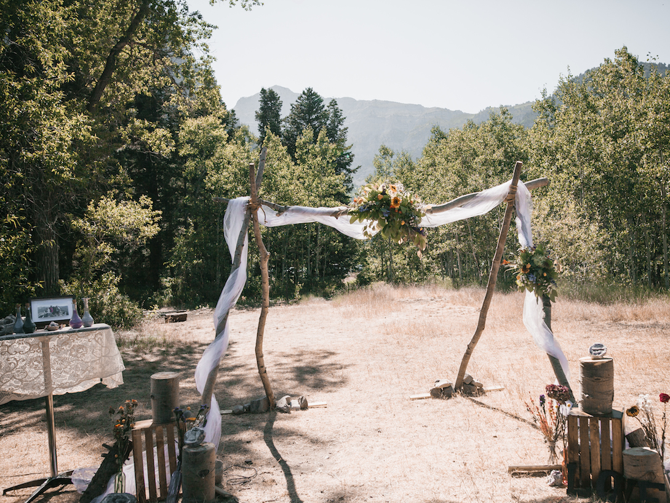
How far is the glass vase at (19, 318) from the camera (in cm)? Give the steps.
Edges: (18, 303), (18, 333)
Actual size ≈ 29.0 cm
Size in pixels = 333 - 303 = 30 px
Focal length ≈ 430 px
Depth = focal length * actual size / size in pixels = 430 * 29.0 / 30 = 415.7 cm
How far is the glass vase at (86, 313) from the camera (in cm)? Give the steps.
Edges: (83, 298), (89, 326)
Actual size ≈ 32.2 cm
Size in pixels = sqrt((89 - 83)^2 + (326 - 298)^2) = 29 px
Depth = focal length * actual size / size in pixels = 430 * 32.2 / 29 = 477.4 cm
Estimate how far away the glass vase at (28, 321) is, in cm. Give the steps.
Edges: (28, 303), (28, 333)
Actual size ≈ 29.4 cm
Size in pixels = 333 - 303 = 30 px
Depth = focal length * actual size / size in pixels = 430 * 29.4 / 30 = 421.4 cm
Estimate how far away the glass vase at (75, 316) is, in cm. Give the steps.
Edges: (72, 303), (81, 327)
Actual size ≈ 26.9 cm
Size in pixels = sqrt((81 - 72)^2 + (327 - 303)^2) = 26 px
Depth = focal length * actual size / size in pixels = 430 * 26.9 / 26 = 444.9 cm
